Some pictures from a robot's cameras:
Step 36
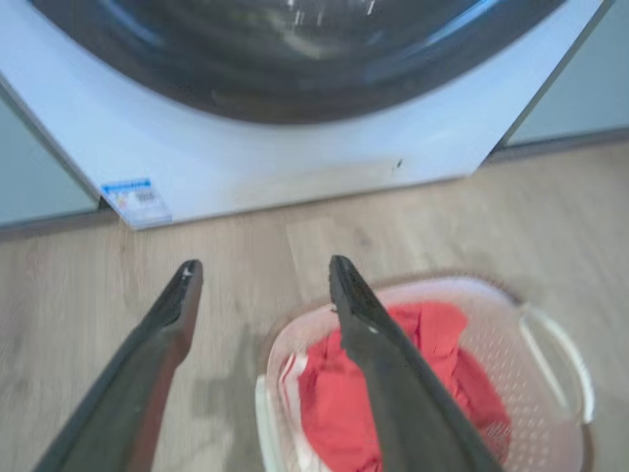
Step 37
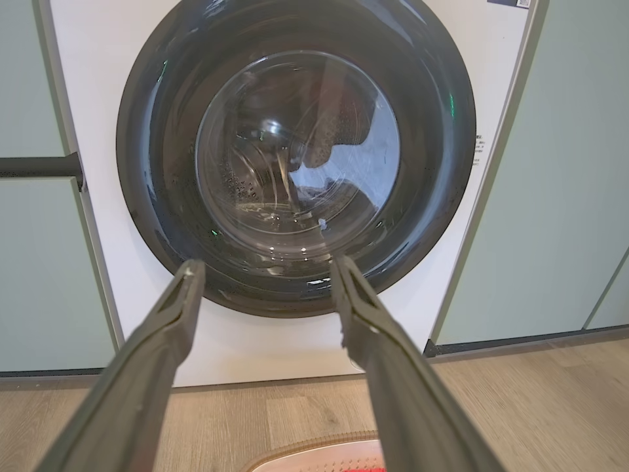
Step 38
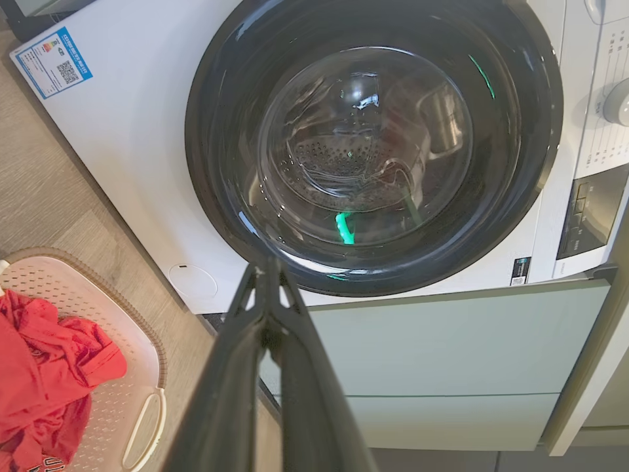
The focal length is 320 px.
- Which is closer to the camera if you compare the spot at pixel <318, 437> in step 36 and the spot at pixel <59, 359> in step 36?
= spot at pixel <318, 437> in step 36
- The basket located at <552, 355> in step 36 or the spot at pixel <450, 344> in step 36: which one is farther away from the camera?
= spot at pixel <450, 344> in step 36
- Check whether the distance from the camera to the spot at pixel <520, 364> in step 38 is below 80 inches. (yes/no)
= yes
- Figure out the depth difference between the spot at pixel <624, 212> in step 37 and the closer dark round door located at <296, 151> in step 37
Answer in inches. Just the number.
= 9.0
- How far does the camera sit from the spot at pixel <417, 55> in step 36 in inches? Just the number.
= 12.1
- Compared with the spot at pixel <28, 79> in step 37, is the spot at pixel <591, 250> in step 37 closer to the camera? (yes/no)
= no
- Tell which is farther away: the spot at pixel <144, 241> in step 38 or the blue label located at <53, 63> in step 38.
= spot at pixel <144, 241> in step 38
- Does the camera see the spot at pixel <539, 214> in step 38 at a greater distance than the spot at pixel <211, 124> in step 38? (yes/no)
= yes
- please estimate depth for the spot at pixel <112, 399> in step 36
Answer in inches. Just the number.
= 2.3
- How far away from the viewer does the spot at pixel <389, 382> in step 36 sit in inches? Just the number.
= 2.8
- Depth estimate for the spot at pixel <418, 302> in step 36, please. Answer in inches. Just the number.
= 16.0
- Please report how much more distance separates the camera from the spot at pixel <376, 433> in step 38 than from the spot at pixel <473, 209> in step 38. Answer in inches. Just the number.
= 26.1
